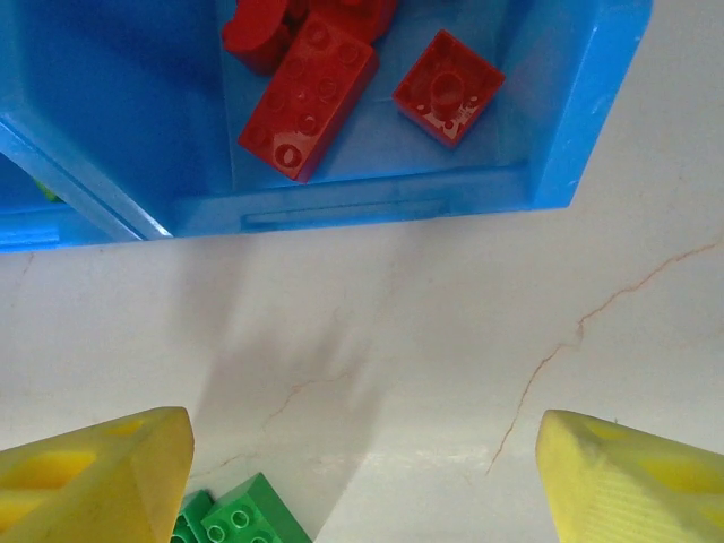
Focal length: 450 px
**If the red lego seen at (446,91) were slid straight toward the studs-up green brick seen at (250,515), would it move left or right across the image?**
Left.

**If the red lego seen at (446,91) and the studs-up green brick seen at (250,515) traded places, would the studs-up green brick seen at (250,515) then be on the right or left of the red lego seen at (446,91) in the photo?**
Right.

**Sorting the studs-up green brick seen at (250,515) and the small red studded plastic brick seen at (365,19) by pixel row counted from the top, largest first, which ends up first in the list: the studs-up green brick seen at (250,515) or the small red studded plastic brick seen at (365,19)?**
The studs-up green brick.

